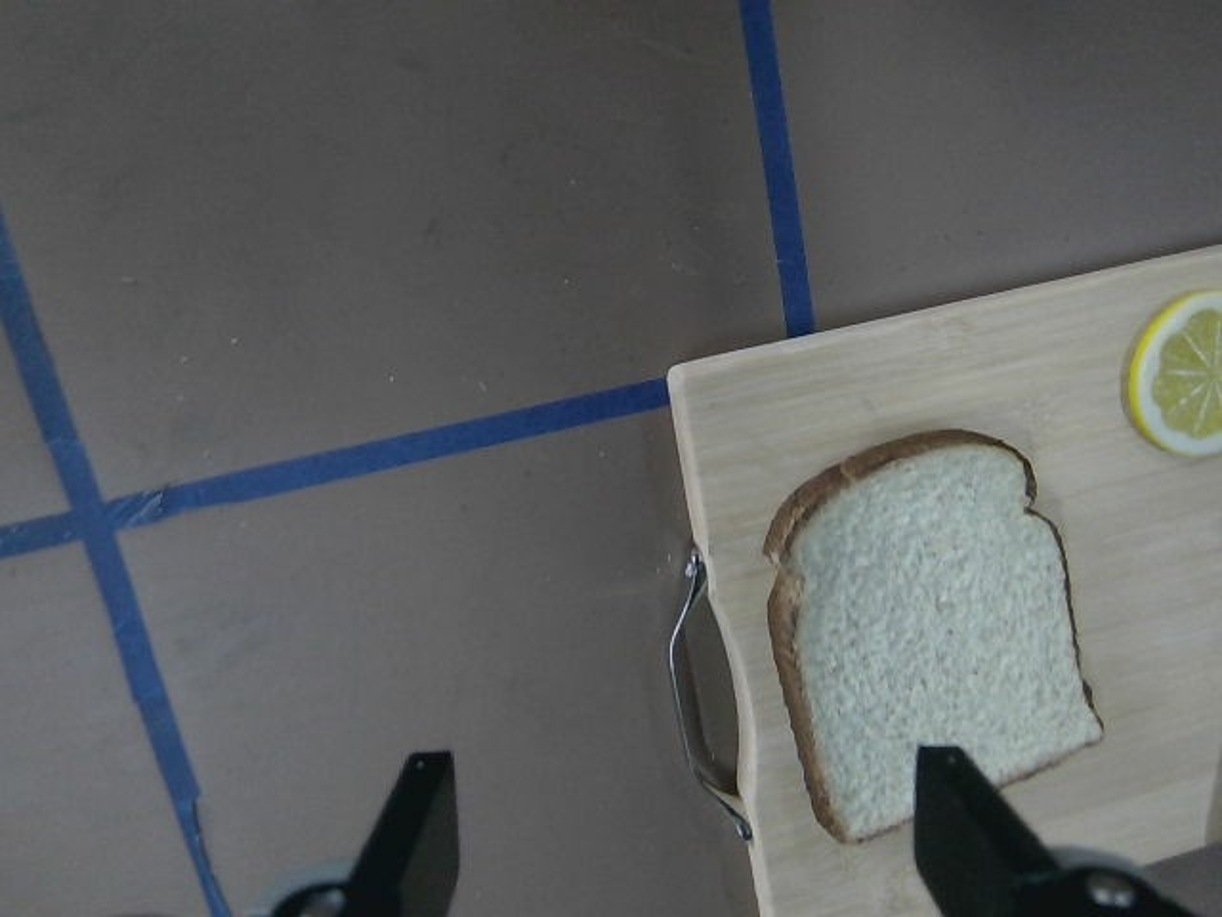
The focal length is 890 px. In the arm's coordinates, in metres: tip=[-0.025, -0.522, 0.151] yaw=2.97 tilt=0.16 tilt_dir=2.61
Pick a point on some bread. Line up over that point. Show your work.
Bread: at (923, 619)
Going straight down, the gripper lands at: (583, 556)
Error right in the picture ≈ 0.115 m
Error up in the picture ≈ -0.025 m
Picture right, in the arm's axes = (cos(yaw), sin(yaw)) = (cos(2.97), sin(2.97)) = (-0.985, 0.171)
Picture up, in the arm's axes = (-sin(yaw), cos(yaw)) = (-0.171, -0.985)
Move = error right * picture right + error up * picture up = 0.115 * (-0.985, 0.171) + (-0.025) * (-0.171, -0.985) = (-0.109, 0.044) m
New position = tip + move = (-0.025, -0.522) + (-0.109, 0.044) = (-0.134, -0.478) m
Length of the move = sqrt((-0.109)^2 + 0.044^2) = 0.118 m
Lined up before the move (within 0.02 m)? 0.118 >= 0.02, so no
